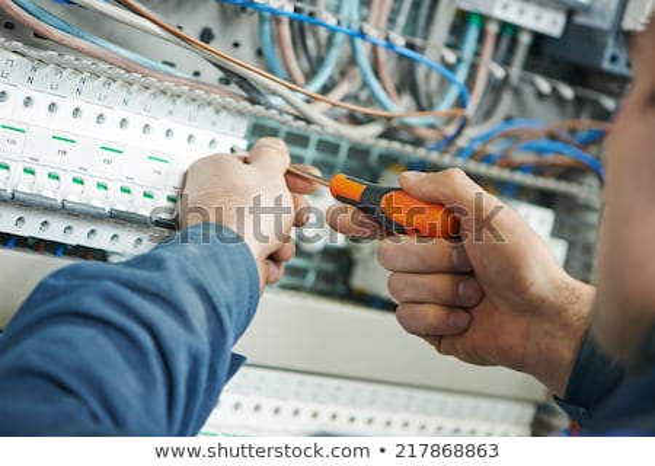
Query: At what distance from the camera does the screwdriver appear?
1) 8.1 inches
2) 14.2 inches
3) 24.8 inches
4) 43.5 inches
Result: 3
